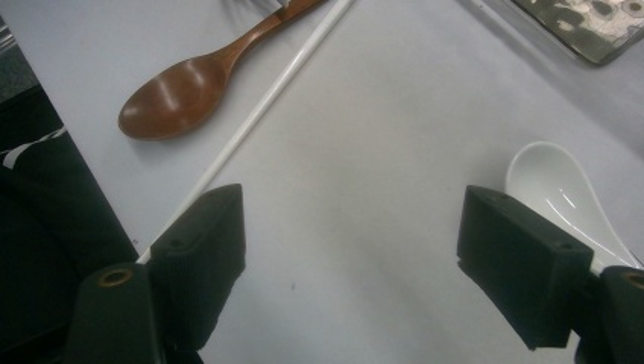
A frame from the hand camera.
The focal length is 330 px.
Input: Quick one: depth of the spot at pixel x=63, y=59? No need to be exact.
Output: 21 centimeters
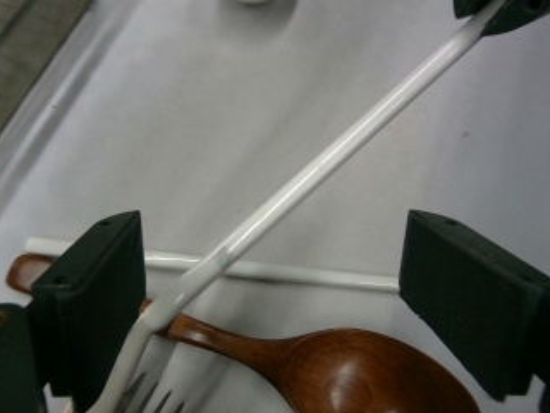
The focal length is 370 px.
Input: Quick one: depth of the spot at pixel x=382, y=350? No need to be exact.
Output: 14 centimeters
